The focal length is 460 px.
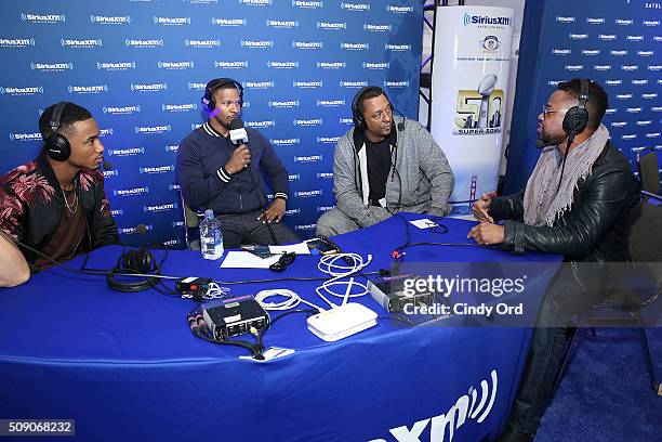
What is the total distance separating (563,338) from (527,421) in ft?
1.33

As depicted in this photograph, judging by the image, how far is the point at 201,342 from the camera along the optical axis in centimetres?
140

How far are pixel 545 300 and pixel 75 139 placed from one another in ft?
7.82

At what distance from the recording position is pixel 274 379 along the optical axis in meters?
1.36

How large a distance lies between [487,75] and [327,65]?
5.01 ft

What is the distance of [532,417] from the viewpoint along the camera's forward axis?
6.69 feet

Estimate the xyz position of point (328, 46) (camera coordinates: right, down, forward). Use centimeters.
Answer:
(-3, -162, 424)

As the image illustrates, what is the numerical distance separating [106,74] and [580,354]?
4.00 metres

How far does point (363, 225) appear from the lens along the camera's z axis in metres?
3.17

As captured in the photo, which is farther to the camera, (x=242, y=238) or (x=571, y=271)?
(x=242, y=238)

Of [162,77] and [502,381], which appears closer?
[502,381]

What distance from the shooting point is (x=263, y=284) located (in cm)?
180

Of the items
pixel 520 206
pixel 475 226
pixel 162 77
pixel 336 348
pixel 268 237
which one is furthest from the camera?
pixel 162 77

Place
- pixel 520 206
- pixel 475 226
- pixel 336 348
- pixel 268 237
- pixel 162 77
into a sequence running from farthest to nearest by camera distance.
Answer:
pixel 162 77 → pixel 268 237 → pixel 520 206 → pixel 475 226 → pixel 336 348

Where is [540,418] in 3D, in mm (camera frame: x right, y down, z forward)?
(1006, 949, 2195)

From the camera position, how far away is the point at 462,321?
5.18 ft

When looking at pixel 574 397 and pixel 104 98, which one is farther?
pixel 104 98

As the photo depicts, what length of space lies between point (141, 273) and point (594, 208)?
1.98 metres

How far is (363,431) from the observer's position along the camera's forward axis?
1.52 meters

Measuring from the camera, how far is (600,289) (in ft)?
7.59

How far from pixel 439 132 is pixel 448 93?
38 cm

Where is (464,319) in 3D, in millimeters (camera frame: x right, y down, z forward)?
(463, 339, 1583)

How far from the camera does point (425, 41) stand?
5.48 metres
